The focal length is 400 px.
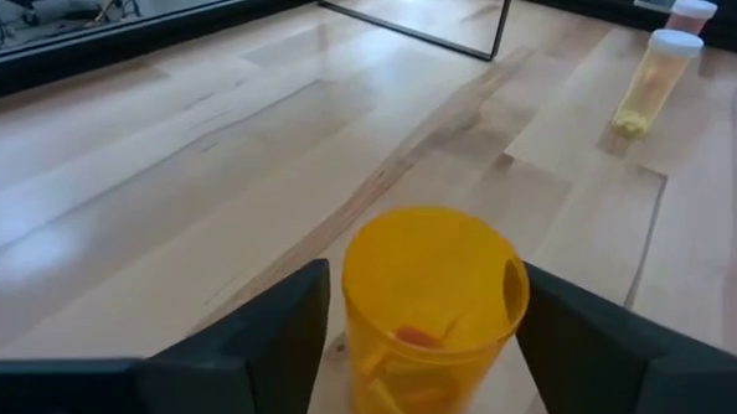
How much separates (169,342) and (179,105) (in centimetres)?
17.2

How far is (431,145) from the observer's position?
24.2cm

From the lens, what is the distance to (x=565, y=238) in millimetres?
189

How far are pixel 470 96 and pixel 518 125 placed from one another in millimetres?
46

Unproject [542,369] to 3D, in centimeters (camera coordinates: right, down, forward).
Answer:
(3.8, 3.5, 8.5)

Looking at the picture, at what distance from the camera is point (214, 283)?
16.5 centimetres

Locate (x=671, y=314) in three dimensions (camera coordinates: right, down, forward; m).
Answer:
(0.125, 0.044, 0.159)

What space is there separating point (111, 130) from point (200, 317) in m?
0.152

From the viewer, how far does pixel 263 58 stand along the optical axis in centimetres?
32.2

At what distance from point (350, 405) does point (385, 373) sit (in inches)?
1.94

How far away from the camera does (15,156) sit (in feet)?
0.722

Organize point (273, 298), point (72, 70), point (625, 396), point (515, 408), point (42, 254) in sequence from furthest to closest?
point (72, 70)
point (42, 254)
point (515, 408)
point (273, 298)
point (625, 396)

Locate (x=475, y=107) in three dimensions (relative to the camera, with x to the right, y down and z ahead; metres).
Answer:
(0.075, -0.070, 0.279)

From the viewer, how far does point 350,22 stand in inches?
15.39

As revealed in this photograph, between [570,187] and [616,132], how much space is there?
0.081m

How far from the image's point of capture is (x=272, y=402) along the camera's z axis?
67 millimetres

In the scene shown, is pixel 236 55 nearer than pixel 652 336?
No

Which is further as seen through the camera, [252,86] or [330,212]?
[252,86]

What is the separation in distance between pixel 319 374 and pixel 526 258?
0.340ft

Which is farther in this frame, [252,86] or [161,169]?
[252,86]

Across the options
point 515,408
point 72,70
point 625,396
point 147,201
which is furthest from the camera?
point 72,70

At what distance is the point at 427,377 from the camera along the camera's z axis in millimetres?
85

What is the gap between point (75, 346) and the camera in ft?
0.472
